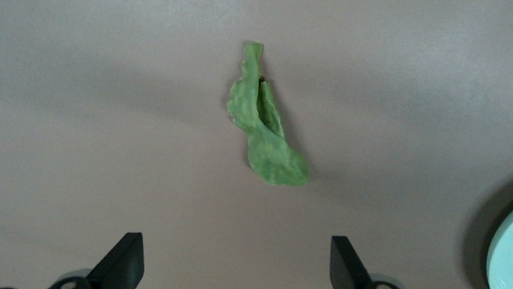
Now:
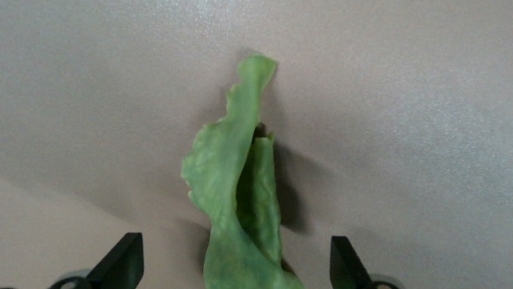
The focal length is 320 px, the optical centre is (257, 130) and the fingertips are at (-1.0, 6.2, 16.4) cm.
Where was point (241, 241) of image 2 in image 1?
[265, 130]
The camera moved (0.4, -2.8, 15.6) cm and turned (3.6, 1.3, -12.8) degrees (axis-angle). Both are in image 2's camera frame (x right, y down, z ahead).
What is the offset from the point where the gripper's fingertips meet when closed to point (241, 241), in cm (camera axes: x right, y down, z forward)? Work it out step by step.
Same point in image 1: (265, 130)
Lens distortion: small
With the camera's turn undone = (265, 130) rotated by (-3.6, -1.3, 12.8) degrees = (255, 151)
Disparity in y = 151 - 241 = -90 px
Pixels from centre = 151 - 130 = 21 px
Depth = (focal length * move down - pixels from centre * move ahead) / disparity = (320 * (-2.8) - 21 * 15.6) / (-90) = (-896 - 327.6) / (-90) = -1223.6 / (-90) = 13.6 cm
Right of the camera = (x - centre x) * depth / focal length = (241 - 257) * 13.6 / 320 = -0.7 cm
Down from the camera = (y - centre y) * depth / focal length = (241 - 130) * 13.6 / 320 = 4.7 cm
Offset = (right, down, depth) - fingertips = (-0.7, 4.7, 13.6) - (-1.0, 6.2, 16.4) = (0.3, -1.5, -2.8) cm
If I closed now, would that point be between the fingertips? maybe
